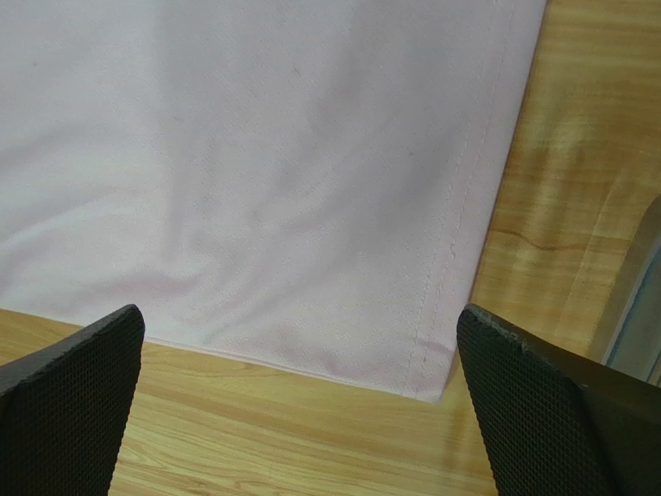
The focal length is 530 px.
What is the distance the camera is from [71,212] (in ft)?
0.86

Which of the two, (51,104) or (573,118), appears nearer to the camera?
(573,118)

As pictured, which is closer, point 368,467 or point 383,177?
point 383,177

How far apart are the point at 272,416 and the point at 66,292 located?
13.1cm

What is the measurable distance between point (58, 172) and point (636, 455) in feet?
0.87

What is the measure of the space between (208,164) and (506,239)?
0.13 m

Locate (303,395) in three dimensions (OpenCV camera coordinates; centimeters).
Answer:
(-1.4, 7.7, 27.3)

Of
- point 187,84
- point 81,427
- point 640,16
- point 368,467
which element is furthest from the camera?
point 368,467

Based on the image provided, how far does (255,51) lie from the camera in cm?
21.7

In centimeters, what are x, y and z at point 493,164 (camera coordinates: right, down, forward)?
(6.5, -3.3, 21.4)

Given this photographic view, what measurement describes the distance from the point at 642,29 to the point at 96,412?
210mm

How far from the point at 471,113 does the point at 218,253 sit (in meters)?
0.13

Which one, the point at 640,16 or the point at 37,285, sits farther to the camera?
the point at 37,285

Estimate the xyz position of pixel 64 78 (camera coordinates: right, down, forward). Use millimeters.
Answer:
(-124, -79, 238)

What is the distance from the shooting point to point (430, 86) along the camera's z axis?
0.21m

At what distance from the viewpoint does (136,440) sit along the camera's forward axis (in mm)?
310

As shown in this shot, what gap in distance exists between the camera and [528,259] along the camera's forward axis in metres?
0.22

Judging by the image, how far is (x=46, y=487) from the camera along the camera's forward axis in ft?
0.30

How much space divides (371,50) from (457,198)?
6.9 centimetres

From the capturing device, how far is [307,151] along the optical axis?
22.7 centimetres

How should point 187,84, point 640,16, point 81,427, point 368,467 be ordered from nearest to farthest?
point 81,427, point 640,16, point 187,84, point 368,467

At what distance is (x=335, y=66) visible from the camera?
0.21m

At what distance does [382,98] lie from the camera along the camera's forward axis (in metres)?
0.21
